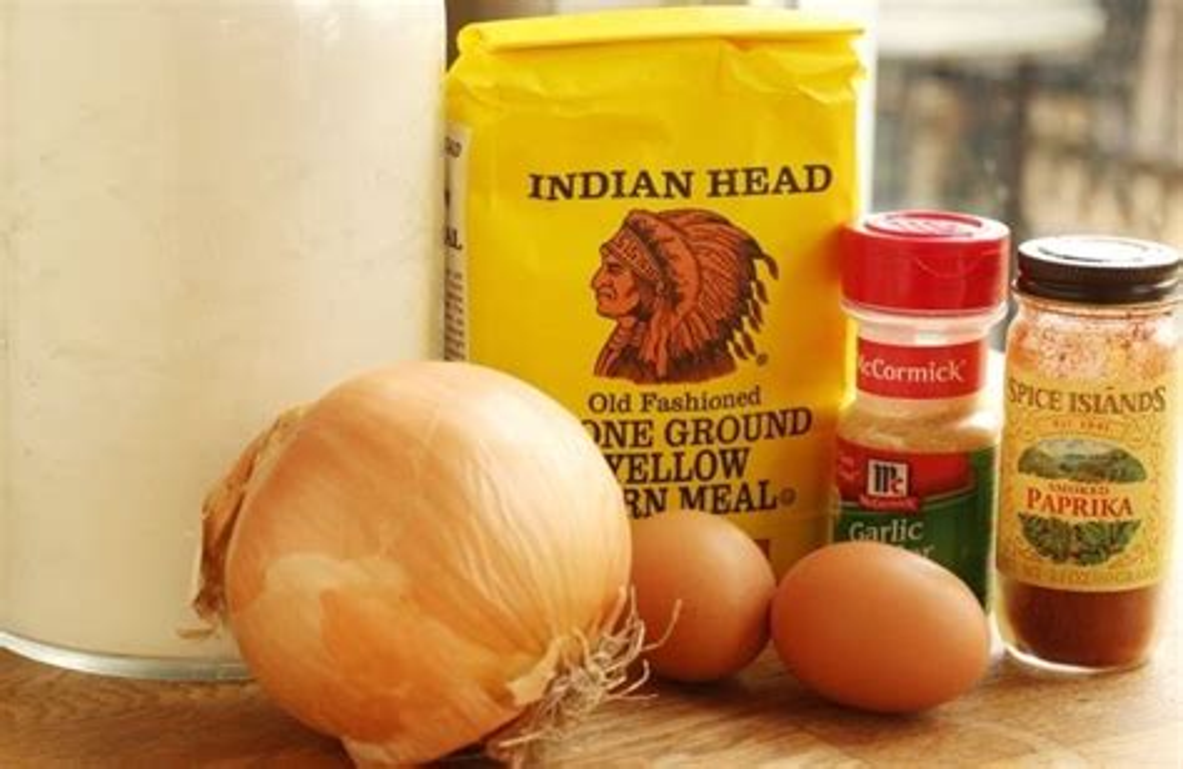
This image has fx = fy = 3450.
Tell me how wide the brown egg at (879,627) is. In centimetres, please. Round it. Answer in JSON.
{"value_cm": 4}
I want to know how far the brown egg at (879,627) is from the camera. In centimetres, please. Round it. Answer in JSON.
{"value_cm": 87}
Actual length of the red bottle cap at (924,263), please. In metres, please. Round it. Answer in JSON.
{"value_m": 0.04}
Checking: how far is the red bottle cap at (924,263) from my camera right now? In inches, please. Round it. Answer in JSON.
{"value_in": 37}
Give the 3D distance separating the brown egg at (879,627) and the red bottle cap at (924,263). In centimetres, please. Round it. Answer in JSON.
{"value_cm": 11}
